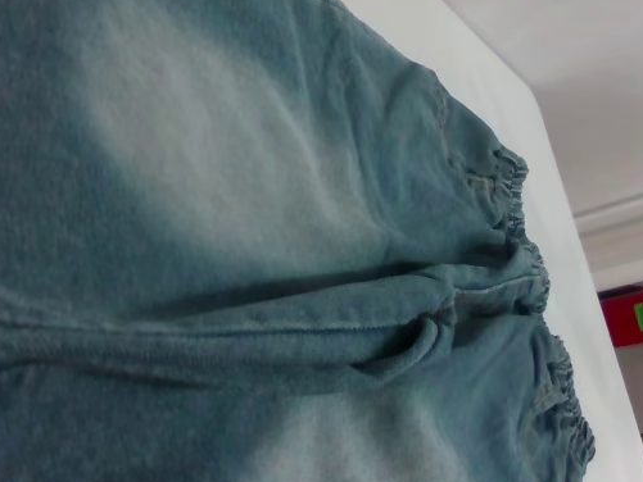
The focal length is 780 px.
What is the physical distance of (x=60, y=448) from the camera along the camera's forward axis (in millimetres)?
184

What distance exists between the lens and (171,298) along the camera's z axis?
236 millimetres

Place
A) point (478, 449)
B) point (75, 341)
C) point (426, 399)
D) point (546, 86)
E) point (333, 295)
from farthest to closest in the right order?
point (546, 86)
point (478, 449)
point (426, 399)
point (333, 295)
point (75, 341)

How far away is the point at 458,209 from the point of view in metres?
0.476

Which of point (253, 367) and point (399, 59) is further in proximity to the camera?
point (399, 59)

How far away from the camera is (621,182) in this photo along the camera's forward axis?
1312 mm

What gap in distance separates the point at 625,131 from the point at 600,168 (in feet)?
0.496

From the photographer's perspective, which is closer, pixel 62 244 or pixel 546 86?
pixel 62 244

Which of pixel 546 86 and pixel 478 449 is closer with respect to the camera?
pixel 478 449

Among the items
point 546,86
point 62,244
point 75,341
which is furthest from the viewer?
point 546,86

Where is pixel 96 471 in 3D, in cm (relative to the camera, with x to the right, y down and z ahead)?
(-5.5, 5.6, 19.1)

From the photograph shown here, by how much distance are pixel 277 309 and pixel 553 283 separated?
51.2cm

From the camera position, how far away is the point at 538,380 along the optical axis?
48.8 cm

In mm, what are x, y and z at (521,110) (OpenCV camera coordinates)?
(203, -132, 804)

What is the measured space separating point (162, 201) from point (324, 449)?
0.106 m

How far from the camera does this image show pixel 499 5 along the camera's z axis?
694 millimetres

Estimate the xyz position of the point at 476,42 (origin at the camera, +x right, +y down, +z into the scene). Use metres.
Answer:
(0.143, -0.183, 0.728)

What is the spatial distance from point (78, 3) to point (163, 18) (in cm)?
4.2

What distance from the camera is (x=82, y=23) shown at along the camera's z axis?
237 millimetres

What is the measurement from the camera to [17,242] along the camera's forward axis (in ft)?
0.630

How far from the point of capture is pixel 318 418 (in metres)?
0.283

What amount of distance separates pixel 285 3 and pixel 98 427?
9.06 inches
